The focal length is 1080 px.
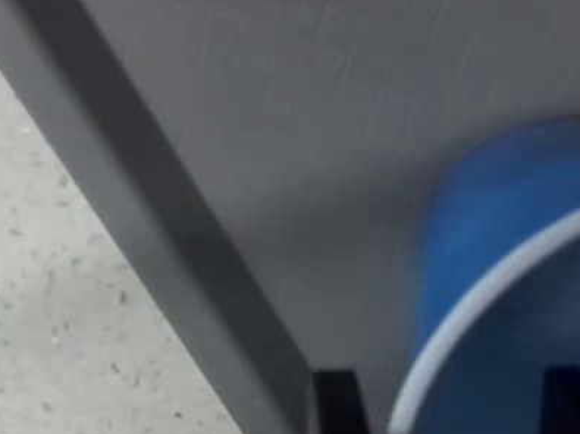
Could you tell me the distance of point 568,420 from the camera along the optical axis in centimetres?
15.6

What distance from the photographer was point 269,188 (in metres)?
0.26

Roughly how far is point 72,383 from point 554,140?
5.19 inches

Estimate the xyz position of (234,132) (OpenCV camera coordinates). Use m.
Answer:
(-0.013, -0.019, 0.253)

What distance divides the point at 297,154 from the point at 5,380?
0.10m

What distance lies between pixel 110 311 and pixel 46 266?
1.9 centimetres

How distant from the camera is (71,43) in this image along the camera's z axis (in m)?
0.25

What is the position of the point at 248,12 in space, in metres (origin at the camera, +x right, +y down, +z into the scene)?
(-0.009, -0.045, 0.245)

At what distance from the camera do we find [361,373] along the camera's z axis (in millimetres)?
270

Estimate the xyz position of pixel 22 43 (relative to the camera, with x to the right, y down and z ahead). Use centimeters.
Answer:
(-6.0, -3.9, 24.7)

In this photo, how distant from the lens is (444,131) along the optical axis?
0.25m

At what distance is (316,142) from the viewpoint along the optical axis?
0.831ft

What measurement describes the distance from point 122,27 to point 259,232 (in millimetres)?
56

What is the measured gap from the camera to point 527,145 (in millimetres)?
229

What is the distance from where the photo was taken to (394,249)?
0.856 feet

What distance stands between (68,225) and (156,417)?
0.181 feet

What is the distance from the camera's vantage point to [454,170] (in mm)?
249

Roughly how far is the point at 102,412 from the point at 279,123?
0.288 feet
